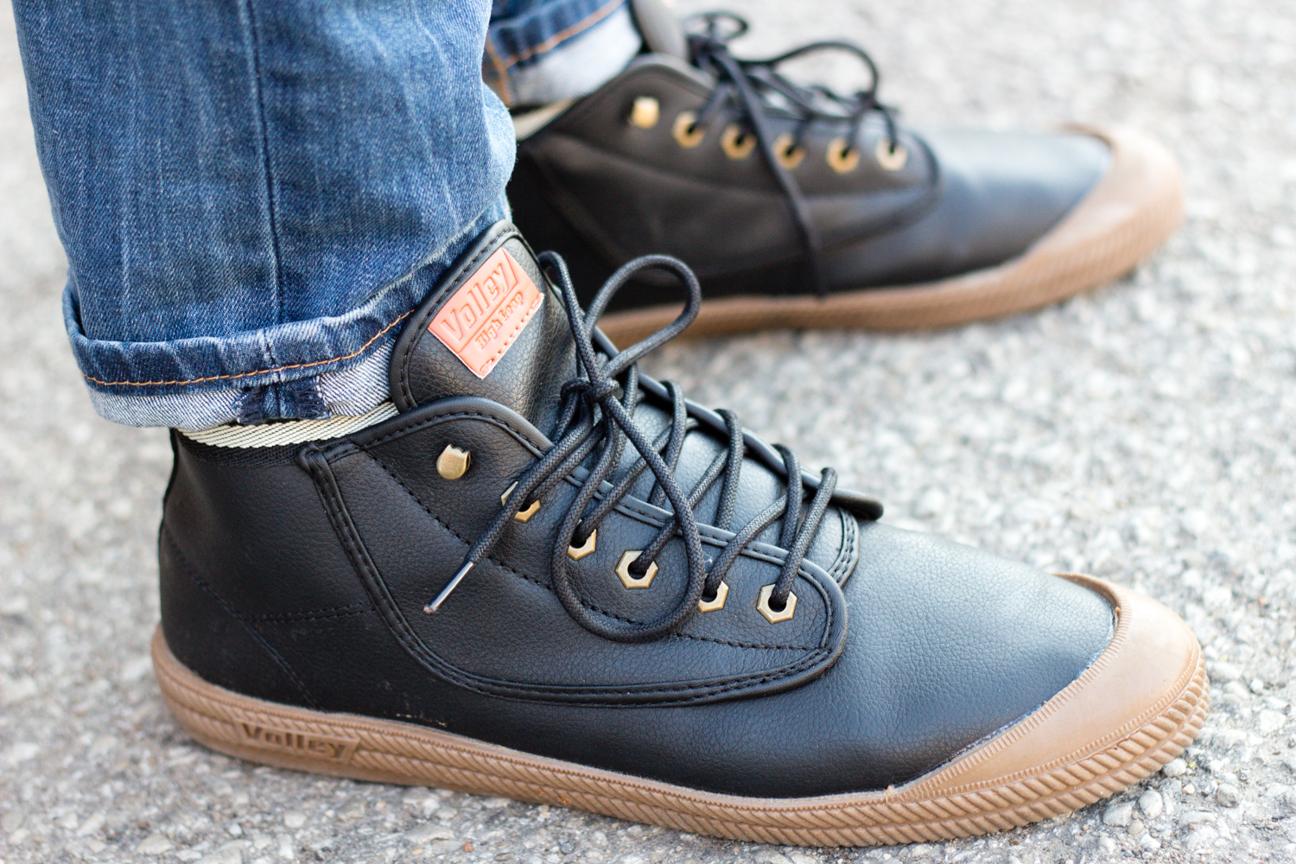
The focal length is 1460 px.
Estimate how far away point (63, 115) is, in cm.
35.4
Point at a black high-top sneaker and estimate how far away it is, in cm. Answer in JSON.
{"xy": [635, 604], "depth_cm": 40.7}
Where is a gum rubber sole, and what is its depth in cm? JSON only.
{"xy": [705, 810], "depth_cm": 41.2}
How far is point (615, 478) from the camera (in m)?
0.410
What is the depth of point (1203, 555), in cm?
49.5
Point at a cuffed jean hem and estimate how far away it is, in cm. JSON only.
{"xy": [262, 362], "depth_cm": 37.1}
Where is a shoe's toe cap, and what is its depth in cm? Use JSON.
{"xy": [1091, 721], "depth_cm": 39.7}
